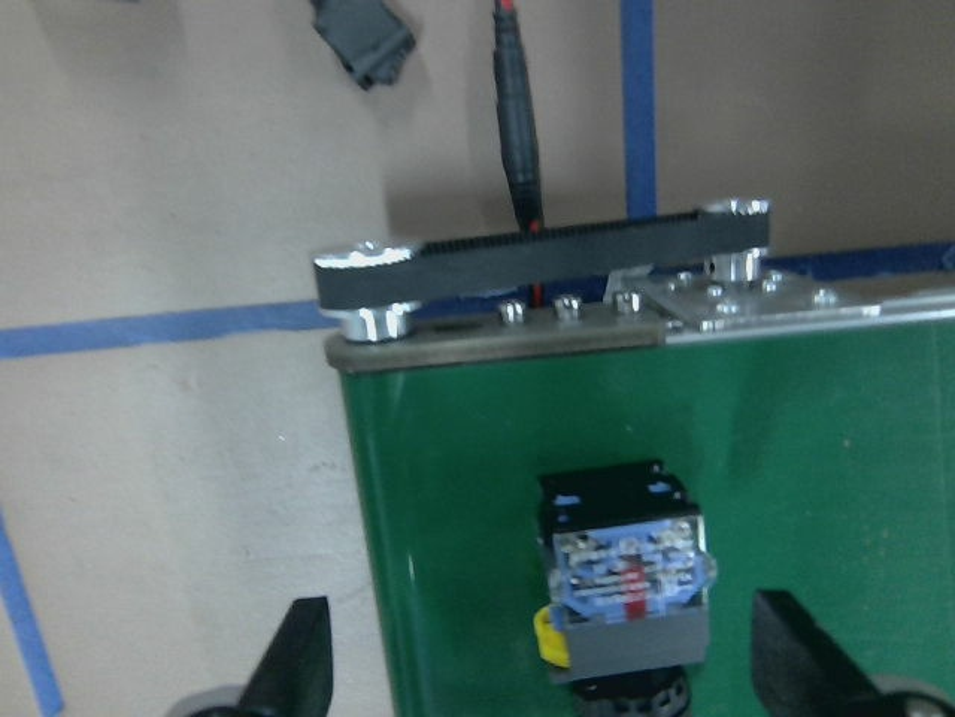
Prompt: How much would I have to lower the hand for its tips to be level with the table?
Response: The tips are 9.3 cm up.

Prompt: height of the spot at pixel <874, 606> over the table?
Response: Its height is 7.1 cm.

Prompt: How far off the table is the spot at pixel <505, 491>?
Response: Its height is 7.2 cm.

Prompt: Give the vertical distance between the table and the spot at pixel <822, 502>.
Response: Its height is 7.1 cm.

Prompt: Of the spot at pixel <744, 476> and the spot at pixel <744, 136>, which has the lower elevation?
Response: The spot at pixel <744, 136> is lower.

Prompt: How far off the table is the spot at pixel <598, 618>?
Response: Its height is 9.2 cm.

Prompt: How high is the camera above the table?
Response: The camera is at 22.8 cm.

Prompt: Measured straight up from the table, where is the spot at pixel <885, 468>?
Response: Its height is 7.1 cm.

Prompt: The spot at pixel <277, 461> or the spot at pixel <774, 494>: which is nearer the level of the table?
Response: It's the spot at pixel <277, 461>.

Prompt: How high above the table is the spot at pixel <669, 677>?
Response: Its height is 8.9 cm.

